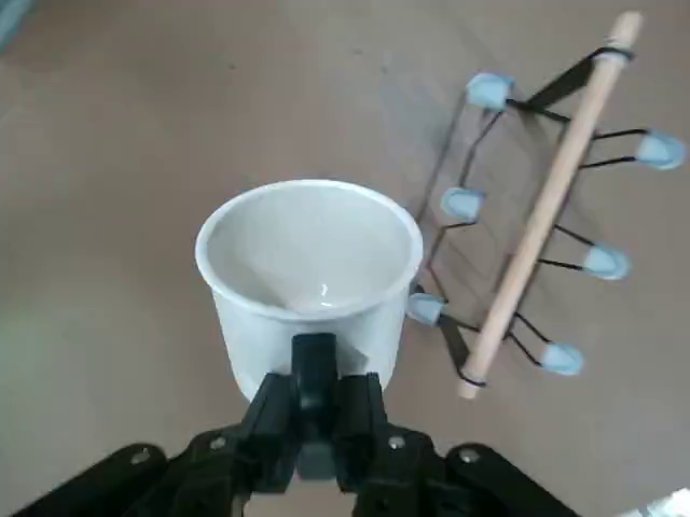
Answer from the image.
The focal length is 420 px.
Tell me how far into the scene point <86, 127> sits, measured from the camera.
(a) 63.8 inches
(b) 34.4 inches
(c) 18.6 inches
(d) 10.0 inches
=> (c) 18.6 inches
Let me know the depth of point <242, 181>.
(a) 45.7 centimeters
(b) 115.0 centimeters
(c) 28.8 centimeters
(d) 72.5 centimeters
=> (a) 45.7 centimeters
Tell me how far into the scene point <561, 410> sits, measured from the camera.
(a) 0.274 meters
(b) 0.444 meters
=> (b) 0.444 meters
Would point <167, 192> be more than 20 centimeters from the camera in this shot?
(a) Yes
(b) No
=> (a) Yes
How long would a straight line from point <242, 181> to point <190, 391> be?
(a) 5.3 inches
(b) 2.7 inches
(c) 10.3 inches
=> (c) 10.3 inches
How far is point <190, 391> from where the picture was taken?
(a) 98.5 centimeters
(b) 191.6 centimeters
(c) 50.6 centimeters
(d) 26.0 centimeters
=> (c) 50.6 centimeters
